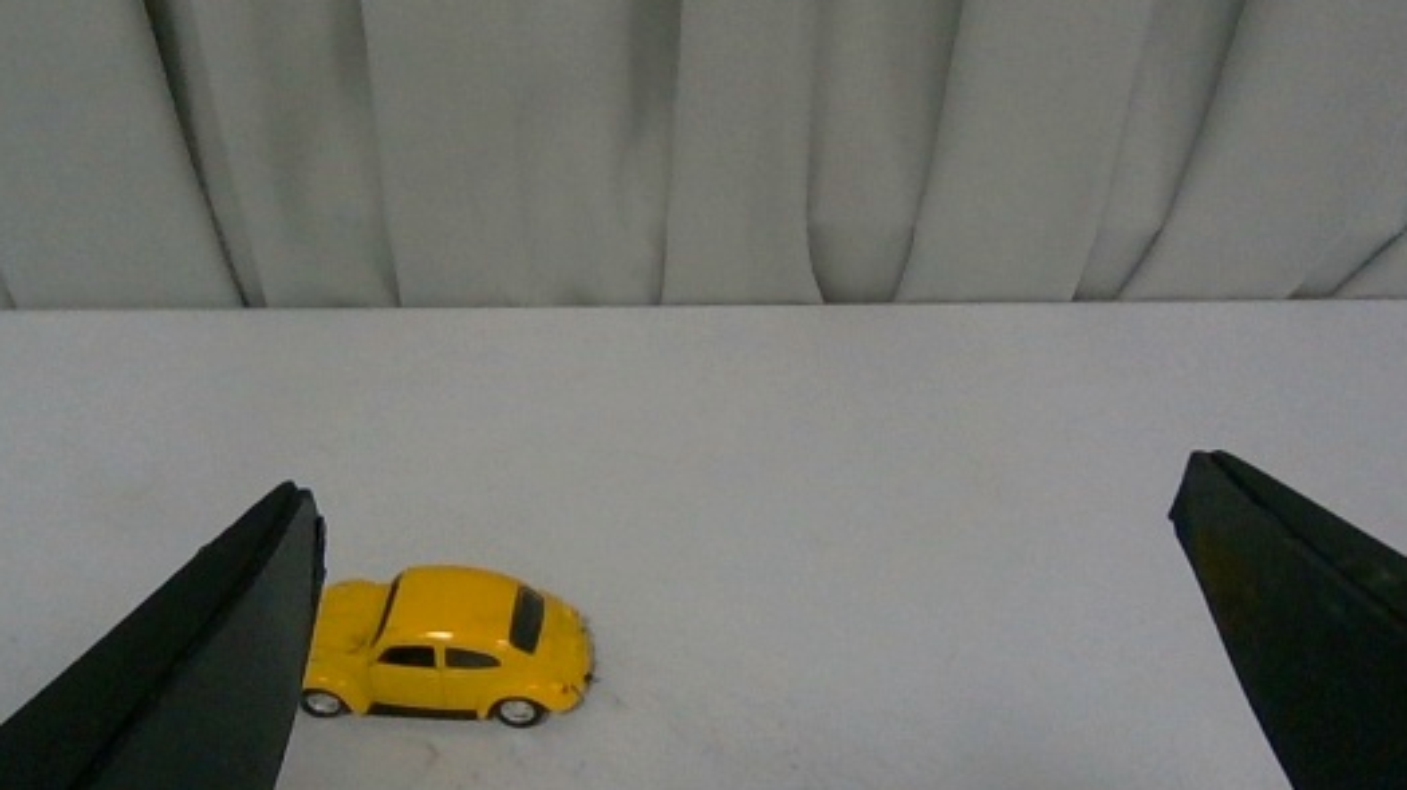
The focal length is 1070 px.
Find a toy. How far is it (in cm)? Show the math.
Position in the image: (446, 641)
Opposite edges: (444, 715), (452, 565)
Apparent size = √((452 - 444)² + (715 - 565)²) = 150 px
True size ≈ 5.0 cm
Depth = focal length × true size / apparent size = 1070 × 5.0 / 150 = 35.7 cm
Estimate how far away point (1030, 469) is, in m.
0.48
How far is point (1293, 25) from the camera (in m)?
0.47
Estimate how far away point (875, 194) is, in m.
0.55
